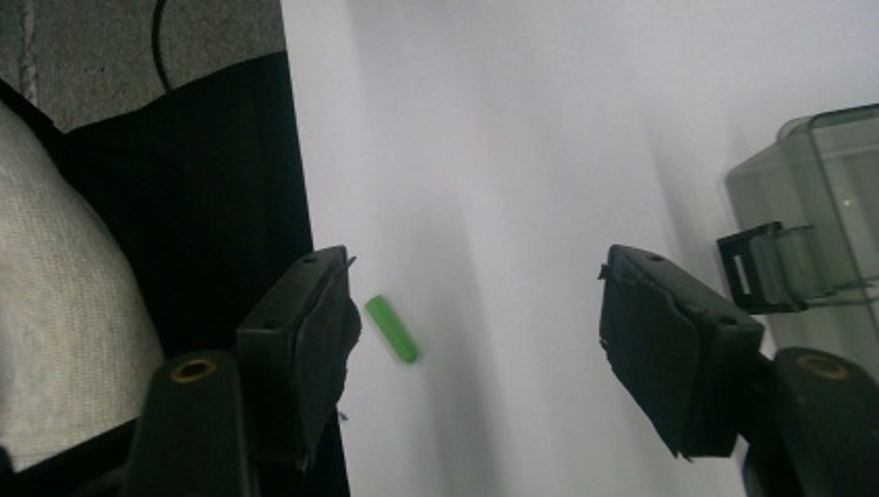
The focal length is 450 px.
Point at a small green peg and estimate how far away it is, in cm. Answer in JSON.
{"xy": [390, 330], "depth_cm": 15.5}
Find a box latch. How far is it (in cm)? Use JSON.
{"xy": [763, 266], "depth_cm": 13.5}
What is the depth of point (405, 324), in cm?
15.9
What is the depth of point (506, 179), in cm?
16.6
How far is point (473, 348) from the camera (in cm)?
15.7
